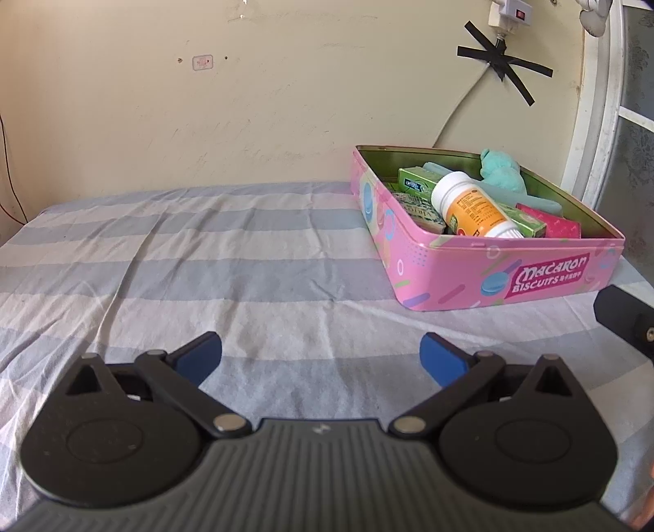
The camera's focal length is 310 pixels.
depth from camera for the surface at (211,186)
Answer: Estimated at 50.4 centimetres.
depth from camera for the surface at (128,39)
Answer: Estimated at 32.7 centimetres.
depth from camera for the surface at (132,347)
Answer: Estimated at 20.6 centimetres.
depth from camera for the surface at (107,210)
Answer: Estimated at 42.2 centimetres.
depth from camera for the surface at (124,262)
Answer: Estimated at 30.0 centimetres.
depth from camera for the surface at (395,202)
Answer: Estimated at 25.3 centimetres.
